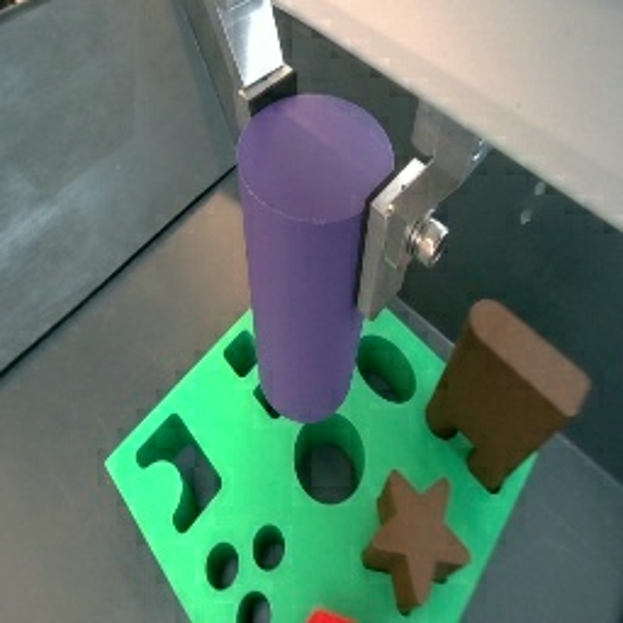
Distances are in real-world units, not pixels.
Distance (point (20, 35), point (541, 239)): 50.4 centimetres
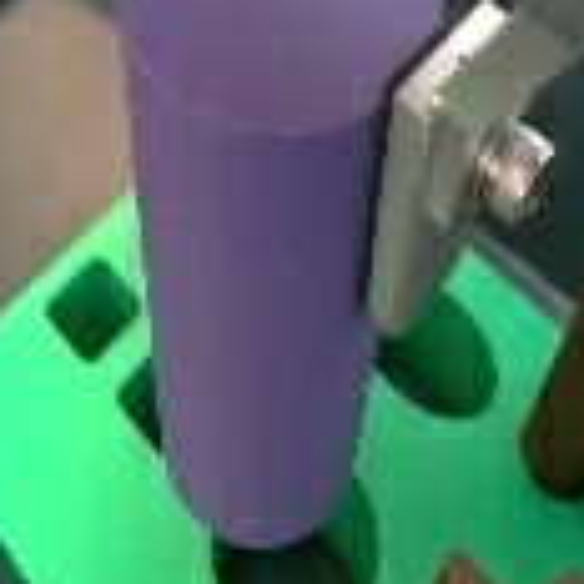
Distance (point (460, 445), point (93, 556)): 12.2 centimetres
